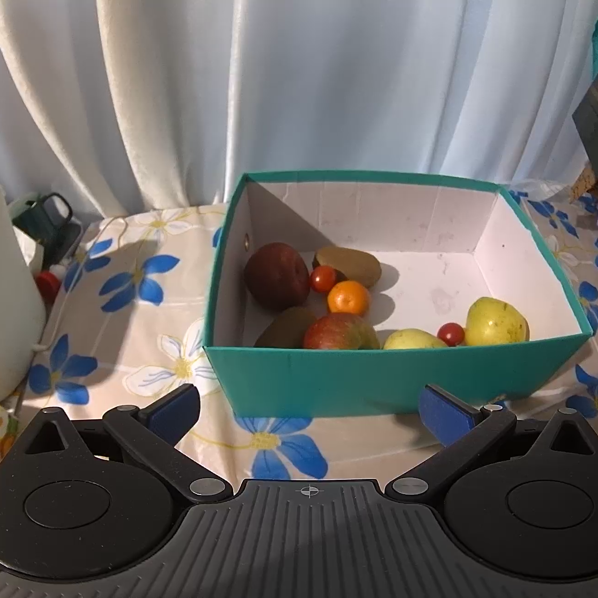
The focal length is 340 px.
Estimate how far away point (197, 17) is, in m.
0.26
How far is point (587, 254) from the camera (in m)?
0.42
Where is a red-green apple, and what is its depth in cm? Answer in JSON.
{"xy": [336, 331], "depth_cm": 24.2}
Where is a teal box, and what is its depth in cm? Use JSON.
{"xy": [353, 377], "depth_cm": 21.3}
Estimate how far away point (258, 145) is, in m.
0.40
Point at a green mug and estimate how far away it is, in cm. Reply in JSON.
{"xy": [47, 221], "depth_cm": 39.0}
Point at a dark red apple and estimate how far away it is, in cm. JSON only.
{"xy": [276, 275], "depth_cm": 30.2}
